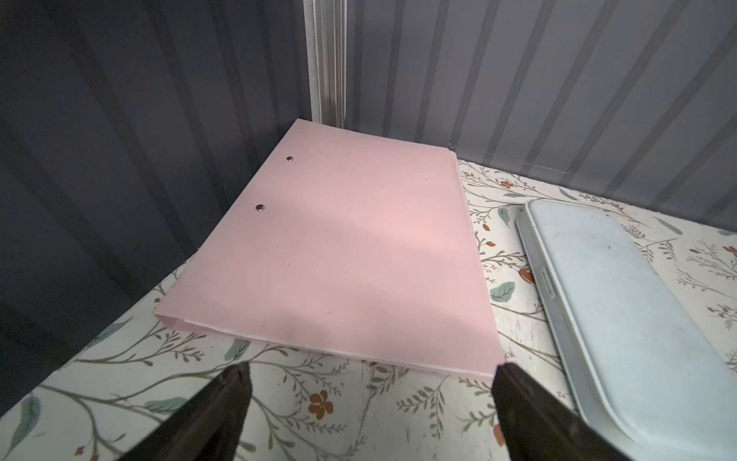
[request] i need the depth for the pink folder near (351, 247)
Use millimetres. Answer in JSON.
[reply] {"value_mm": 231}
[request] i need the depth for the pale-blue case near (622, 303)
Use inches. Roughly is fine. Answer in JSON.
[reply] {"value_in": 7}
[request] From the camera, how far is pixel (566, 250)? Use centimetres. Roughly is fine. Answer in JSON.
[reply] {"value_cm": 22}
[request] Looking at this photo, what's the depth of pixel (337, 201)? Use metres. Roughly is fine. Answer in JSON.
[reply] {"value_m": 0.27}
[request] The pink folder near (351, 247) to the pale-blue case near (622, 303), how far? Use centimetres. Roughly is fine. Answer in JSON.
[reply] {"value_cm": 21}
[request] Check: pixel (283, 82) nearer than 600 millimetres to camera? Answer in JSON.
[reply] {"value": true}
